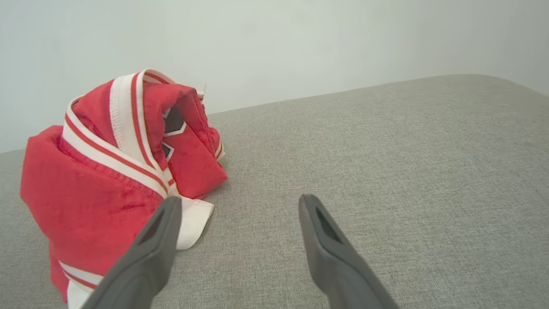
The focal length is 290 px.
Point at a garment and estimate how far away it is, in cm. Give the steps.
Location: (132, 154)
Opposite edges: (40, 227), (209, 127)
Apparent size = sqrt((209 - 40)**2 + (227 - 127)**2) = 196 px
Real size ~ 14.4 cm
Distance = focal length * real size / apparent size = 290 * 14.4 / 196 = 21.3 cm
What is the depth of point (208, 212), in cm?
24.1
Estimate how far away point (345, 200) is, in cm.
23.7
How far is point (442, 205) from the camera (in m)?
0.217
